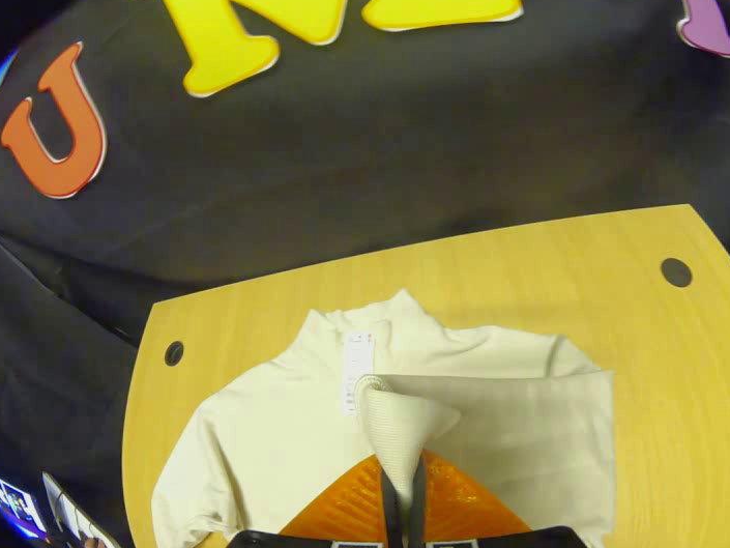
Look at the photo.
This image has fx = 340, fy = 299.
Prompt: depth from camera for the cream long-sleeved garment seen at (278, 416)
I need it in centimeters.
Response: 39.7 centimeters.

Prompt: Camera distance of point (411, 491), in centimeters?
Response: 9.8 centimeters.

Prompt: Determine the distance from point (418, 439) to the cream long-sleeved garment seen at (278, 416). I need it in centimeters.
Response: 33.3 centimeters.

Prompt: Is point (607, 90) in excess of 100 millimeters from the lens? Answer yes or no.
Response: Yes.

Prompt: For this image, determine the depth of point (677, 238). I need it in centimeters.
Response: 37.7 centimeters.

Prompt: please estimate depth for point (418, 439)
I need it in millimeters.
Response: 126 millimeters.

